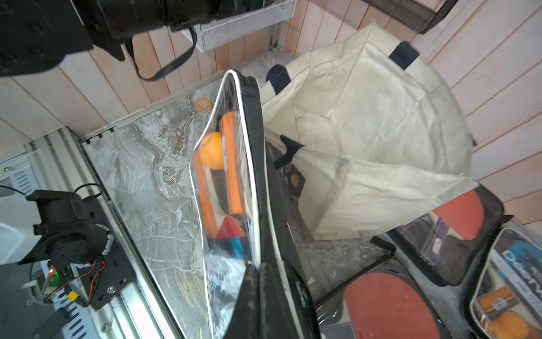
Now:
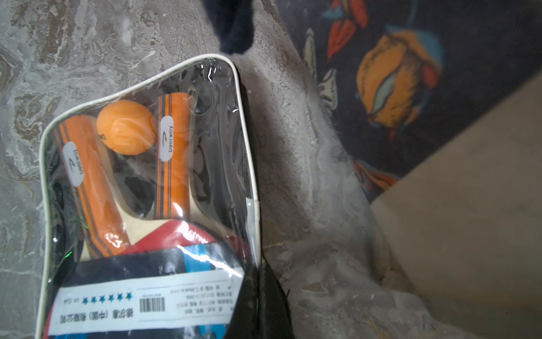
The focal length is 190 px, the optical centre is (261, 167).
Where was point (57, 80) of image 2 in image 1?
[181, 162]
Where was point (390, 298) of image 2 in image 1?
[310, 247]
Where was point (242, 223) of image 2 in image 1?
[264, 215]
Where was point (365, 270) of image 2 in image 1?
[302, 238]
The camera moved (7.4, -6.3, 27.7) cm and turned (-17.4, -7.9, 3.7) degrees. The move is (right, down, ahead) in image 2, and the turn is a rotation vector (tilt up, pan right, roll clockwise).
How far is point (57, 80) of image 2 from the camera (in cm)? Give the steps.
In image 1: (181, 162)
Lens distortion: small, but non-square pixels can throw off triangulation
Depth: about 19.7 cm
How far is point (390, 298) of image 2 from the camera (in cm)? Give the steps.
In image 1: (310, 247)
Lens distortion: small, but non-square pixels can throw off triangulation
Depth: about 13.4 cm
